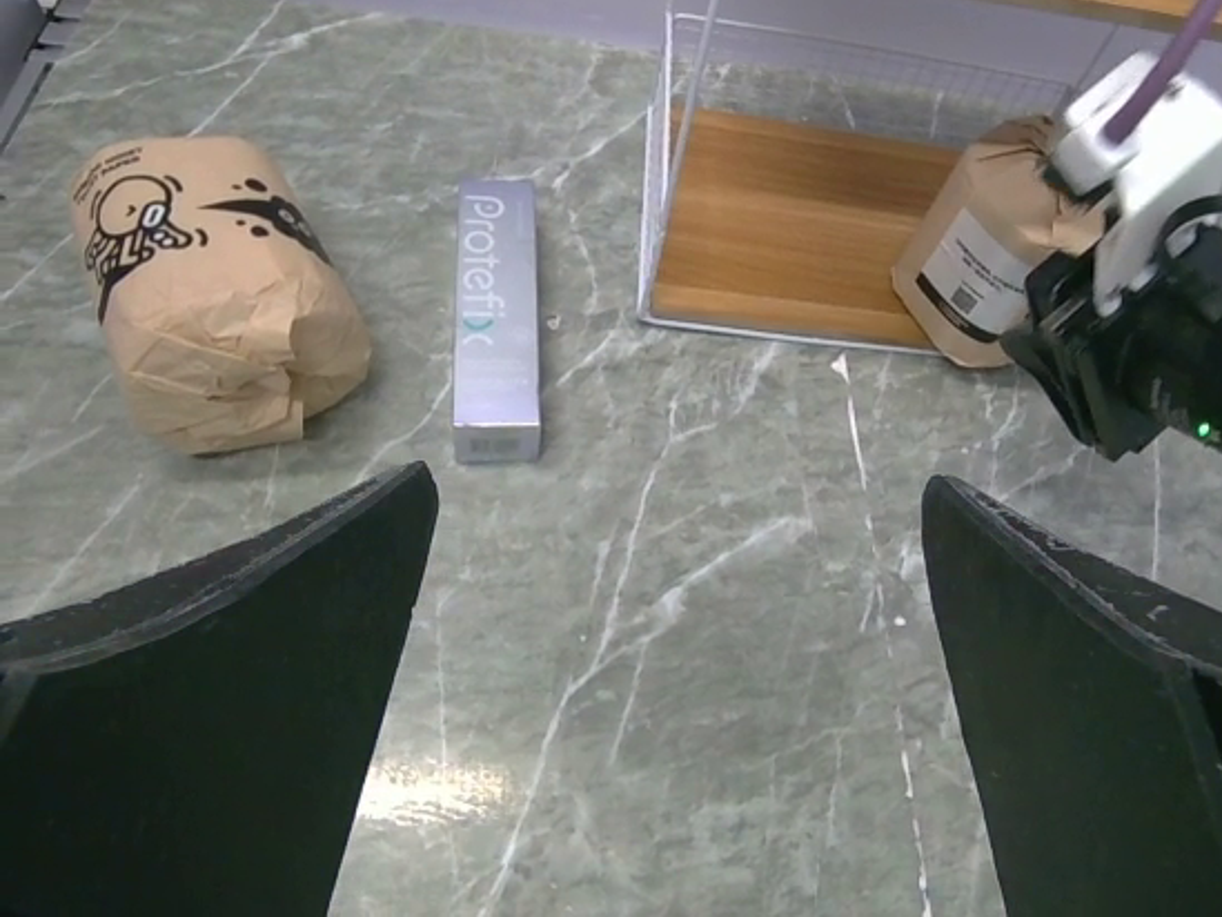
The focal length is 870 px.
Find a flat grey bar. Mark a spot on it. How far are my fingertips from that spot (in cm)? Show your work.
Where the fingertips would meet: at (674, 492), depth ≈ 14.9 cm
Flat grey bar: at (495, 317), depth ≈ 46.3 cm
Ahead = object depth - fingertip depth = 46.3 - 14.9 = 31.4 cm
Right of the fingertips ≈ -10.8 cm
Down from the fingertips ≈ -5.5 cm
Straight-line distance = √(ahead² + right² + down²) = √(31.4² + (-10.8)² + (-5.5)²) = 33.7 cm
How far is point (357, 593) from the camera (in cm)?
12.0
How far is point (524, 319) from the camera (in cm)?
46.6
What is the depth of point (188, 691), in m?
0.08
